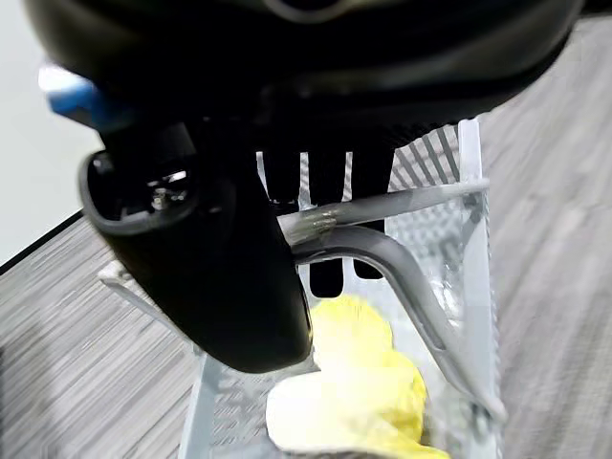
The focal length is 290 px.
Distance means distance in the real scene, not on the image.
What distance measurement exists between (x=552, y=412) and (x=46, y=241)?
2.57 meters

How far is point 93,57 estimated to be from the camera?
4.8cm

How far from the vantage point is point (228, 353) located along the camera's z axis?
8.1 centimetres

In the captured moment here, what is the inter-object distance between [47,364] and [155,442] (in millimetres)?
760

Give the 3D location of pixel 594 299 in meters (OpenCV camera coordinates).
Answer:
(0.589, 0.123, 0.575)

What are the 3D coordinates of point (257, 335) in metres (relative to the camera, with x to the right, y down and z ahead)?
(-0.013, 0.026, 0.078)

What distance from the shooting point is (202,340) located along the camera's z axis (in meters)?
0.08

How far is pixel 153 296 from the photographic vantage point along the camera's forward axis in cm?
7.2

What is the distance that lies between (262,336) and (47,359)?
5.192ft

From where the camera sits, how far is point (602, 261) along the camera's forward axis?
618 mm

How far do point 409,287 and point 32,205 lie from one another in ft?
7.82

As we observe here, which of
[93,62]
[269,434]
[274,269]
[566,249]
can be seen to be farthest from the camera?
[566,249]

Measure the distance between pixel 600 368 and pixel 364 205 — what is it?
68.8 cm

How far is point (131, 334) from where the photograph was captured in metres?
1.07

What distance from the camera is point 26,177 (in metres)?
1.70

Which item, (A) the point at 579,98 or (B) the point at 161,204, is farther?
(A) the point at 579,98

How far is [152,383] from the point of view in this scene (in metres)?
0.87

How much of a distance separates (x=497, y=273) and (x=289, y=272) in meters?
0.78

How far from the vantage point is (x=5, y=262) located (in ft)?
5.82

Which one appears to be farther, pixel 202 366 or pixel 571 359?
pixel 571 359

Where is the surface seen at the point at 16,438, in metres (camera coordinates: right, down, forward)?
(-0.955, 0.661, 0.919)

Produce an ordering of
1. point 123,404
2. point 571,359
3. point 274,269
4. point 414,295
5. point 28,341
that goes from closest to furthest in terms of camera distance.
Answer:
point 274,269, point 414,295, point 571,359, point 123,404, point 28,341

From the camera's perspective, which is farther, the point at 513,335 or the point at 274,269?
the point at 513,335
